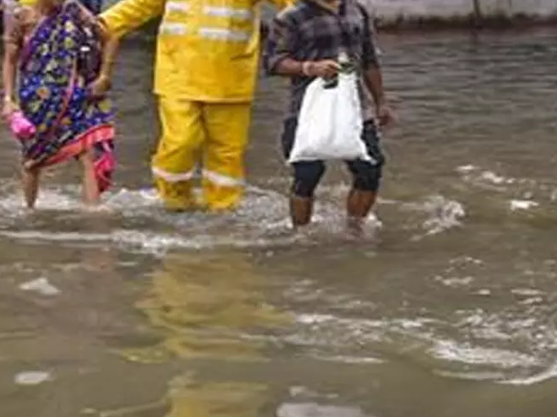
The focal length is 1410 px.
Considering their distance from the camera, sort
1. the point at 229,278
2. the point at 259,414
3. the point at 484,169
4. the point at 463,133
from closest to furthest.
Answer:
the point at 259,414 → the point at 229,278 → the point at 484,169 → the point at 463,133

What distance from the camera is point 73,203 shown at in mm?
7711

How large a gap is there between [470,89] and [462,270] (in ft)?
24.7

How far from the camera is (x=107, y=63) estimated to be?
286 inches

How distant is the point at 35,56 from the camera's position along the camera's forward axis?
289 inches

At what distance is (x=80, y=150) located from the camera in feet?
24.3

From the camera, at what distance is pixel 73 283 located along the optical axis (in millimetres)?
5786

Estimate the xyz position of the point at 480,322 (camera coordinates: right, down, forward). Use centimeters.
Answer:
(75, 42, 528)

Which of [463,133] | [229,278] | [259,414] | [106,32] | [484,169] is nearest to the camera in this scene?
[259,414]

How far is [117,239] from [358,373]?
237cm

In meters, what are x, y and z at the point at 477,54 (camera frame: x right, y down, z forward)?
(2.42, -1.88, 17.50)

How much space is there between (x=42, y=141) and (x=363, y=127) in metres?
1.75

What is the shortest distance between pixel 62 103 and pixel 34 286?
187 centimetres

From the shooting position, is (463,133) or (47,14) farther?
(463,133)

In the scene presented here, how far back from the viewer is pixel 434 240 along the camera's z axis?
6.76 meters

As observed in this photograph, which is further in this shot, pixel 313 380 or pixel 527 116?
pixel 527 116

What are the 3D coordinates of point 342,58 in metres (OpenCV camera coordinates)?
(0.29, -0.69, 6.60)

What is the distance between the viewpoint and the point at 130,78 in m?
15.0

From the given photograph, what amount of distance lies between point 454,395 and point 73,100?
3.58m

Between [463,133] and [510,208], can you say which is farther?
[463,133]

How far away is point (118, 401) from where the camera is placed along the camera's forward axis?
169 inches

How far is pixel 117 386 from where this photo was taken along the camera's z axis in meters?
4.45

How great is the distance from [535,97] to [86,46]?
250 inches
